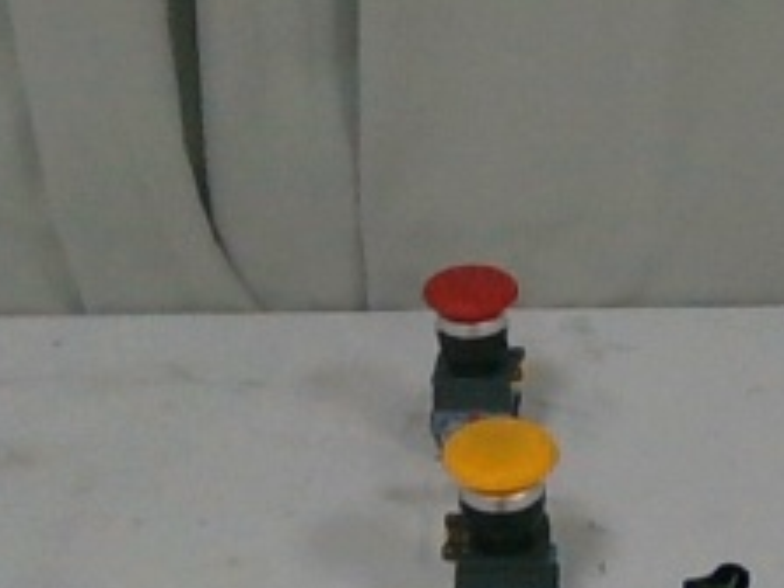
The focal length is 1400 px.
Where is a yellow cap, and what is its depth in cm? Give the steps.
Position in the image: (498, 456)
Edge pixels: (442, 456), (558, 456)
Apparent size = 558 - 442 = 116 px
Real size: about 3.7 cm
Depth = focal length * real size / apparent size = 1400 * 3.7 / 116 = 44.7 cm
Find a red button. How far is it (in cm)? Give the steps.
Position in the image: (467, 295)
Edge pixels: (425, 294), (516, 294)
Apparent size = 516 - 425 = 91 px
Real size: about 3.6 cm
Depth = focal length * real size / apparent size = 1400 * 3.6 / 91 = 55.4 cm
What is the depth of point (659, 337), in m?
0.66
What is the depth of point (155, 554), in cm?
53.1
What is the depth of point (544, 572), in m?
0.47
